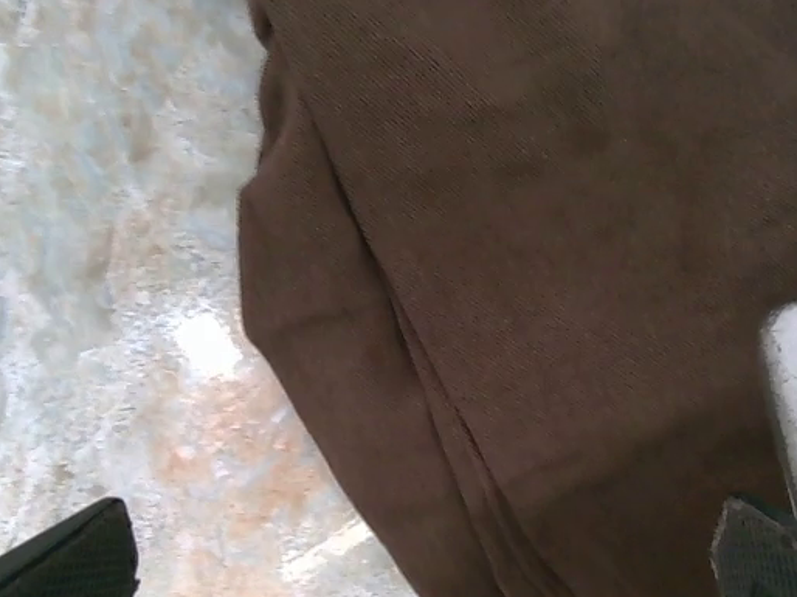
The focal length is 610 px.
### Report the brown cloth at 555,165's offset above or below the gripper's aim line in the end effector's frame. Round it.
Shift 0.03 m up.

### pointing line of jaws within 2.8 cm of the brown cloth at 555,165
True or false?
False.

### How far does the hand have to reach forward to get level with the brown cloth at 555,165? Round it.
0.12 m ahead.

